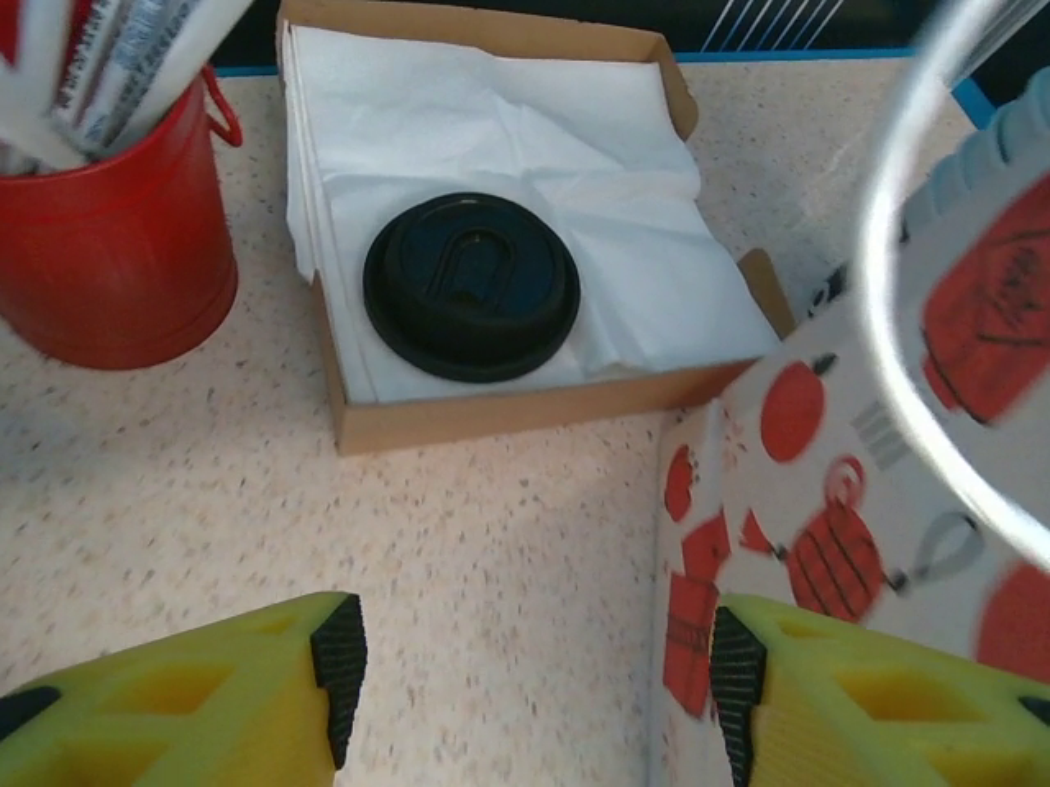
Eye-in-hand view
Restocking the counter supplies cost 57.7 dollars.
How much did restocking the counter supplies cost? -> 57.7 dollars
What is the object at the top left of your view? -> It is a red bucket-like container holding white wrapped items.
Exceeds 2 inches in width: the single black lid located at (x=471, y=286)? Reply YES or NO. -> YES
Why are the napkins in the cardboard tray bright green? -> The napkins in the tray aren't green; they are white.
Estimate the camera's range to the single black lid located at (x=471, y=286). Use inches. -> 9.9
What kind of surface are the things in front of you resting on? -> They are on a pale, speckled countertop.
